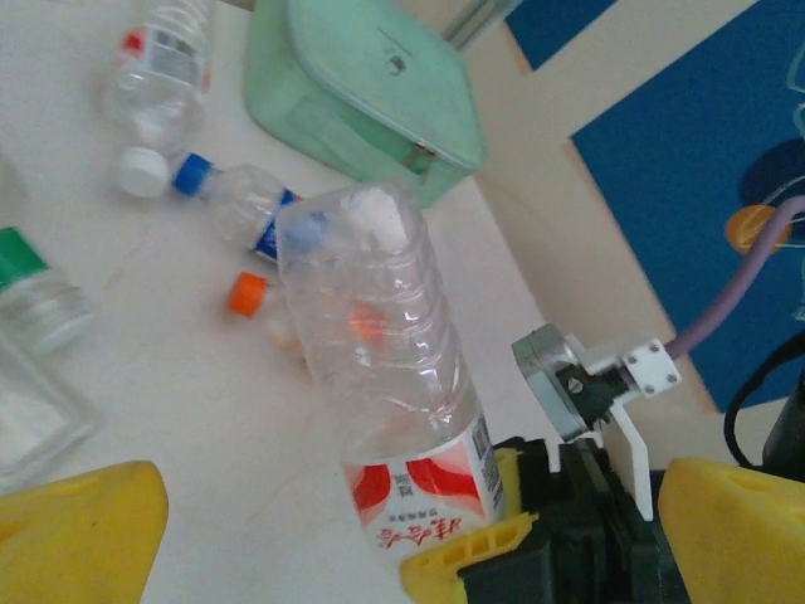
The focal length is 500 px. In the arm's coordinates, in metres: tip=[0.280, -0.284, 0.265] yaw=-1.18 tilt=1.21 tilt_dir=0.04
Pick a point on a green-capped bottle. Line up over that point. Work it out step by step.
Green-capped bottle: at (33, 283)
Going straight down, the gripper lands at: (85, 593)
Gap right in the image: about -0.079 m
Gap up in the image: about 0.130 m
Image right, in the arm's axes = (cos(yaw), sin(yaw)) = (cos(-1.18), sin(-1.18)) = (0.381, -0.925)
Image up, in the arm's axes = (-sin(yaw), cos(yaw)) = (0.925, 0.381)
Move = gap right * image right + gap up * image up = -0.079 * (0.381, -0.925) + 0.130 * (0.925, 0.381) = (0.090, 0.123) m
Target = tip + move = (0.280, -0.284) + (0.090, 0.123) = (0.370, -0.161) m
Distance to move = sqrt(0.090^2 + 0.123^2) = 0.152 m
Lined up already (within 0.02 m)? 0.152 >= 0.02, so no
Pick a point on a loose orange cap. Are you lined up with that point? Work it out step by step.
Loose orange cap: at (248, 293)
Going straight down, the gripper lands at: (85, 593)
Gap right in the image: about 0.032 m
Gap up in the image: about 0.178 m
Image right, in the arm's axes = (cos(yaw), sin(yaw)) = (cos(-1.18), sin(-1.18)) = (0.381, -0.925)
Image up, in the arm's axes = (-sin(yaw), cos(yaw)) = (0.925, 0.381)
Move = gap right * image right + gap up * image up = 0.032 * (0.381, -0.925) + 0.178 * (0.925, 0.381) = (0.177, 0.038) m
Target = tip + move = (0.280, -0.284) + (0.177, 0.038) = (0.457, -0.246) m
Distance to move = sqrt(0.177^2 + 0.038^2) = 0.181 m
Lined up (within 0.02 m)? 0.181 >= 0.02, so no
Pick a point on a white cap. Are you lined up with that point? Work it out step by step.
White cap: at (144, 173)
Going straight down, the gripper lands at: (85, 593)
Gap right in the image: about -0.055 m (as if seen from straight overhead; perspective puts the point's pixel right of the landing spot)
Gap up in the image: about 0.231 m
Image right, in the arm's axes = (cos(yaw), sin(yaw)) = (cos(-1.18), sin(-1.18)) = (0.381, -0.925)
Image up, in the arm's axes = (-sin(yaw), cos(yaw)) = (0.925, 0.381)
Move = gap right * image right + gap up * image up = -0.055 * (0.381, -0.925) + 0.231 * (0.925, 0.381) = (0.193, 0.139) m
Target = tip + move = (0.280, -0.284) + (0.193, 0.139) = (0.473, -0.145) m
Distance to move = sqrt(0.193^2 + 0.139^2) = 0.238 m
Lined up (within 0.02 m)? 0.238 >= 0.02, so no
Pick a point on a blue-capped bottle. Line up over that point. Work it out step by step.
Blue-capped bottle: at (240, 203)
Going straight down, the gripper lands at: (85, 593)
Gap right in the image: about 0.011 m
Gap up in the image: about 0.250 m
Image right, in the arm's axes = (cos(yaw), sin(yaw)) = (cos(-1.18), sin(-1.18)) = (0.381, -0.925)
Image up, in the arm's axes = (-sin(yaw), cos(yaw)) = (0.925, 0.381)
Move = gap right * image right + gap up * image up = 0.011 * (0.381, -0.925) + 0.250 * (0.925, 0.381) = (0.235, 0.085) m
Target = tip + move = (0.280, -0.284) + (0.235, 0.085) = (0.515, -0.199) m
Distance to move = sqrt(0.235^2 + 0.085^2) = 0.250 m
Lined up already (within 0.02 m)? 0.250 >= 0.02, so no
